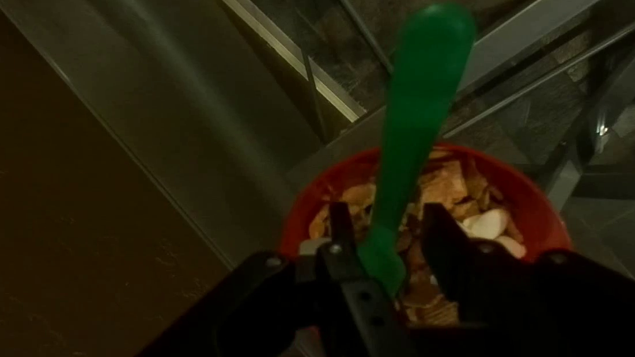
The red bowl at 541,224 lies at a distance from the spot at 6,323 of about 28.1 cm.
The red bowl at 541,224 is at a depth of 17.7 cm.
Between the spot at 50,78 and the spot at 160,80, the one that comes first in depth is the spot at 160,80.
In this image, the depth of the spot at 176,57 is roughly 23.5 cm.
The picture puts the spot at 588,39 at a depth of 81.4 cm.
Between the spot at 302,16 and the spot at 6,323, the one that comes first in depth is the spot at 6,323.
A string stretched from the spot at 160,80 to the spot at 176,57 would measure 1.6 cm.
